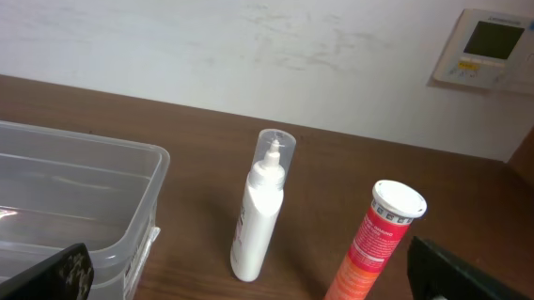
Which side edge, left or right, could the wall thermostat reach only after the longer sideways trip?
left

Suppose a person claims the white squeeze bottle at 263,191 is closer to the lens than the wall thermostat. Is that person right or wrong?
right

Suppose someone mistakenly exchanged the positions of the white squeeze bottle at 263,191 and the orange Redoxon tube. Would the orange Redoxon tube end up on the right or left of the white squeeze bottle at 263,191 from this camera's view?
left

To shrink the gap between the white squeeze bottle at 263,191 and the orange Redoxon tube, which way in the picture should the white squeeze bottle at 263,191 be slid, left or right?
right

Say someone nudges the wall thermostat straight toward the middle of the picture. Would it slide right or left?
left

